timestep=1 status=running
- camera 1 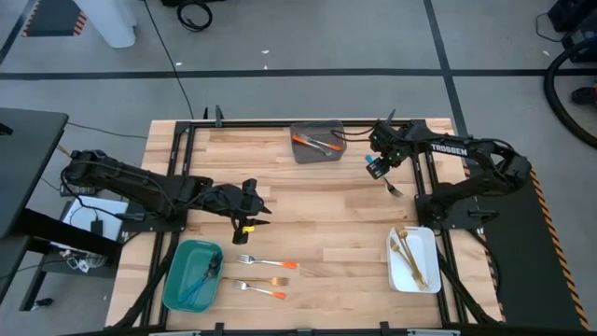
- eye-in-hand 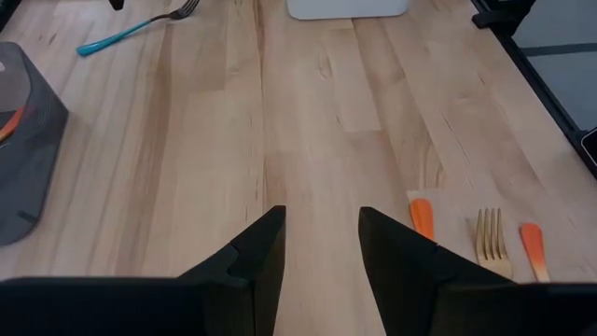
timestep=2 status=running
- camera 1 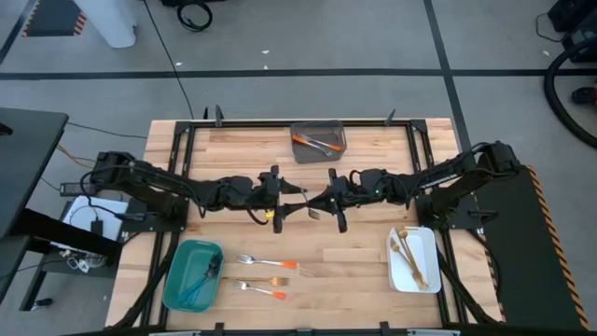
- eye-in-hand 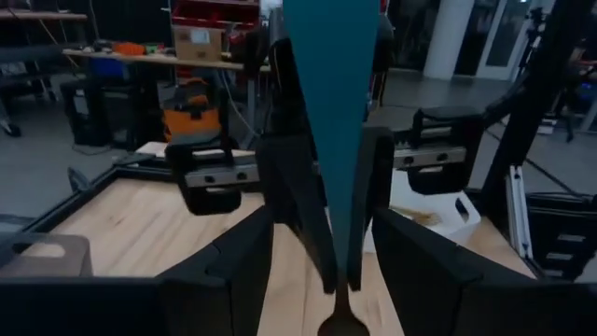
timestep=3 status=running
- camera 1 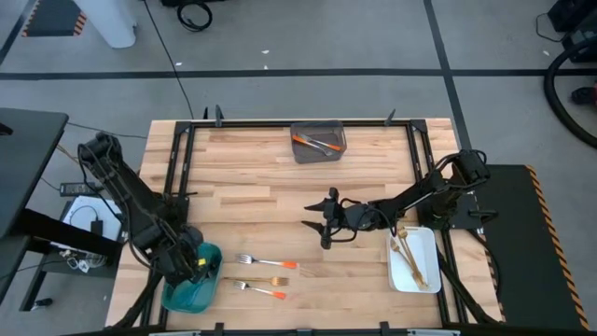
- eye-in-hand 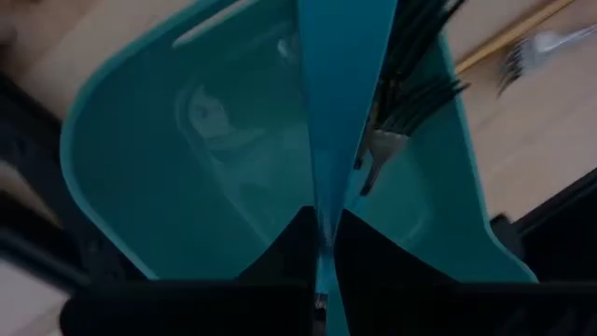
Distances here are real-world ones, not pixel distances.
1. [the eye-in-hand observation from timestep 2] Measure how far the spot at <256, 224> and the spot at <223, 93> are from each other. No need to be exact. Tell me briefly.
It's about 117 in.
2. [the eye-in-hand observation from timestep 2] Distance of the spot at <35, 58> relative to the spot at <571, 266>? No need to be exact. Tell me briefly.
My estimate is 156 in.
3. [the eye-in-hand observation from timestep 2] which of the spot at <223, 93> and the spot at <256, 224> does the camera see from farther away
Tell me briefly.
The spot at <223, 93>, by depth.
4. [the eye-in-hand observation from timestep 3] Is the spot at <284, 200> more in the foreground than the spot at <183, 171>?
no
